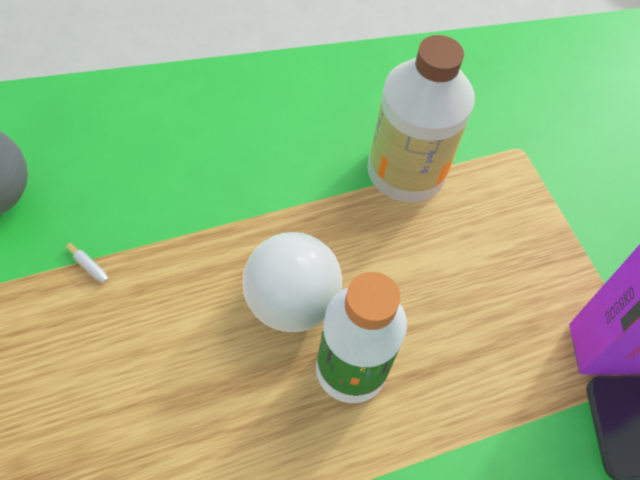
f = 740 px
Question: Which is at a greater distance from the camera, pixel (x=342, y=308) or pixel (x=569, y=342)?
Answer: pixel (x=569, y=342)

Question: Tell me the distance between the camera and the bottle at pixel (x=421, y=121). (Unit: mm) Leave out the unit.
Answer: 500

Question: Is the distance from the camera to pixel (x=426, y=186) smaller than the distance from the camera to the ball at pixel (x=291, y=281)? Write 1 for yes and 0 for no.
Answer: 0

Question: How far does the camera sit from the plug at pixel (x=88, y=264) (mm)? Leave out the unit.
Answer: 523

